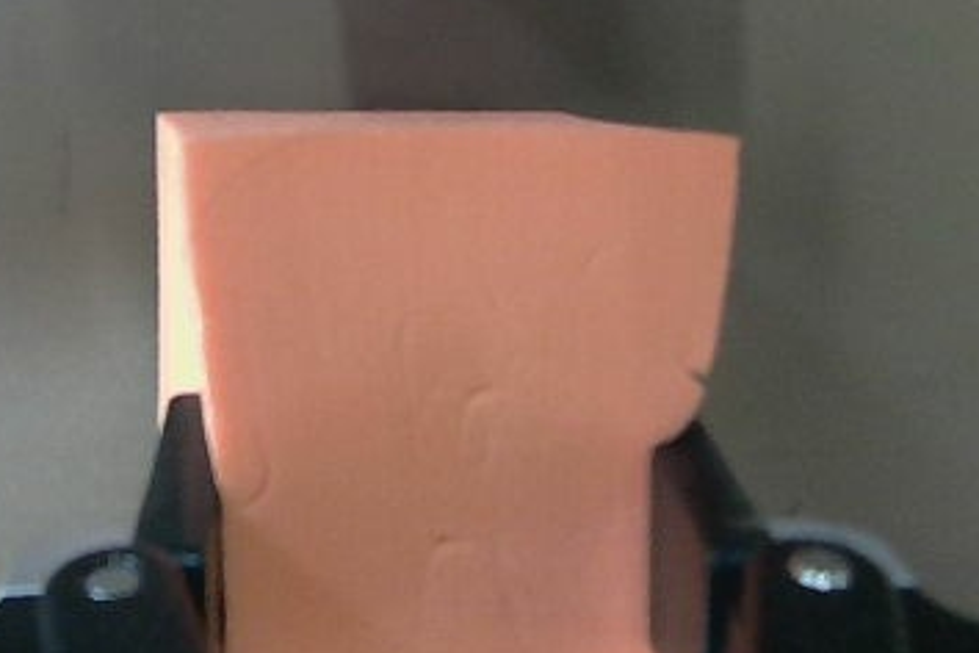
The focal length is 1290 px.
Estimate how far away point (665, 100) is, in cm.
20.3
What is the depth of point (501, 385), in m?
0.136
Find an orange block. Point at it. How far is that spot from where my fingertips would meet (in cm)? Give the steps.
Where the fingertips would meet: pixel (430, 462), depth ≈ 15.9 cm
Orange block: pixel (441, 325), depth ≈ 13.4 cm
Ahead = object depth - fingertip depth = 13.4 - 15.9 = -2.5 cm
Right of the fingertips ≈ -0.1 cm
Down from the fingertips ≈ -2.0 cm
Total distance = √(ahead² + right² + down²) = √((-2.5)² + (-0.1)² + (-2.0)²) = 3.2 cm
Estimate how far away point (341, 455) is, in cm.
13.3
